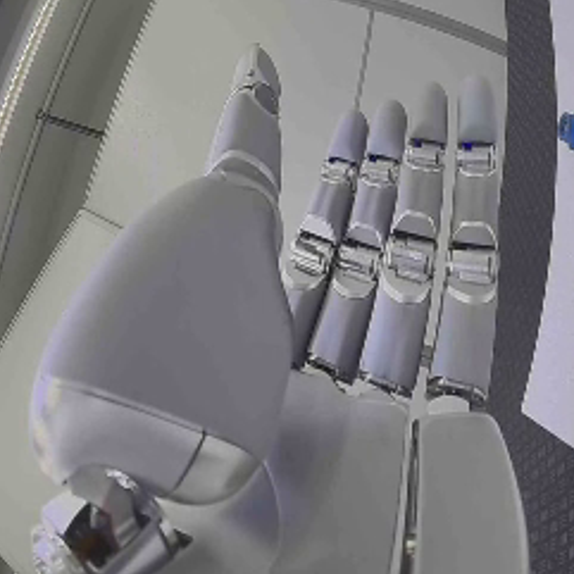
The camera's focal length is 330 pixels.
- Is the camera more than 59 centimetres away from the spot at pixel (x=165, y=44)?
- yes
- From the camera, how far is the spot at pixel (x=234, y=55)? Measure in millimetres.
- The depth is 908 millimetres.
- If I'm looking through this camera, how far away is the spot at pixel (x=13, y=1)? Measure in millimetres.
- The depth is 1159 millimetres.
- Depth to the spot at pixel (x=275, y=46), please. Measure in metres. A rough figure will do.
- The camera is 0.90 metres from the spot at pixel (x=275, y=46).
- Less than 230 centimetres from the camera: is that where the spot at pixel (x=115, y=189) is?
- yes
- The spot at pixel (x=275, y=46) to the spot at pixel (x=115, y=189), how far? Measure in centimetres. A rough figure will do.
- Straight line: 69 centimetres.
